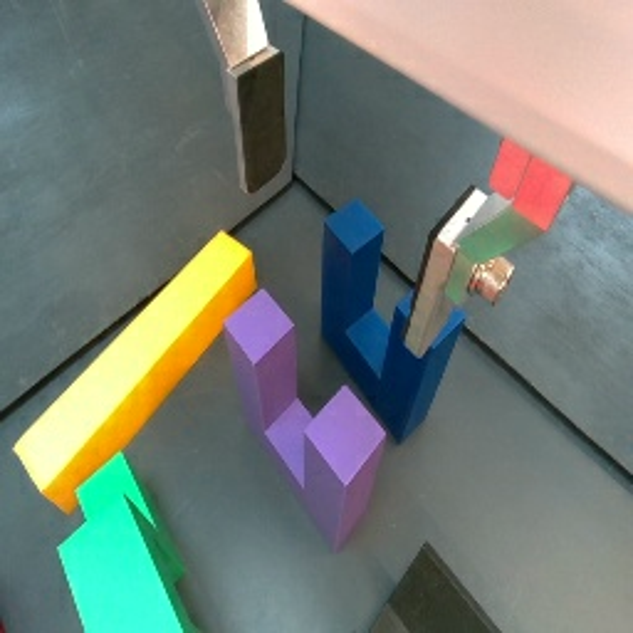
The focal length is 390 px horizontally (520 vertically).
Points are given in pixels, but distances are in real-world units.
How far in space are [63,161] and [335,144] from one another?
240 mm

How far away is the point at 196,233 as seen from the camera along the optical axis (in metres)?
0.375

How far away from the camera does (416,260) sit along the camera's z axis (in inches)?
13.77

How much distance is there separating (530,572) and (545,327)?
130 mm

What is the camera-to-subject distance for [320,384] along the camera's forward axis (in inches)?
12.63

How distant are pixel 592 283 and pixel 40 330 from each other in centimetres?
40.7

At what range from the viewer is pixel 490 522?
0.269 metres

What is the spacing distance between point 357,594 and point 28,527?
0.229 metres

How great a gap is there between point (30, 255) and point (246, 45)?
274 mm

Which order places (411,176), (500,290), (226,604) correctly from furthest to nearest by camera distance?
(411,176) > (226,604) > (500,290)

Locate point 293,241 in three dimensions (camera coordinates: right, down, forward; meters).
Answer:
(-0.016, -0.060, 0.397)

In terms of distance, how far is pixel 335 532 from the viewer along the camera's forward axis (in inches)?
9.20

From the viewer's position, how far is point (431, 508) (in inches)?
10.79

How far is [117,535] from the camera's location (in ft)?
0.558

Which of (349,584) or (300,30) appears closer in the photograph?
(349,584)

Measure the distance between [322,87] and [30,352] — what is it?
12.15 inches

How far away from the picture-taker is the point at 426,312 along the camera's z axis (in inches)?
4.89

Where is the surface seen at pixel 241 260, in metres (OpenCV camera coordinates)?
(-0.058, -0.038, 0.333)

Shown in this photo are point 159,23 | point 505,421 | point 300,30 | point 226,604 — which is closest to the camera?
point 226,604

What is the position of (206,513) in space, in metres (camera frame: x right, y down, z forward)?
(-0.072, 0.103, 0.273)

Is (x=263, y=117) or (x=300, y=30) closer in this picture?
(x=263, y=117)

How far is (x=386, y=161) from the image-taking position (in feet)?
1.114

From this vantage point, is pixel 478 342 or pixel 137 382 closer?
pixel 137 382
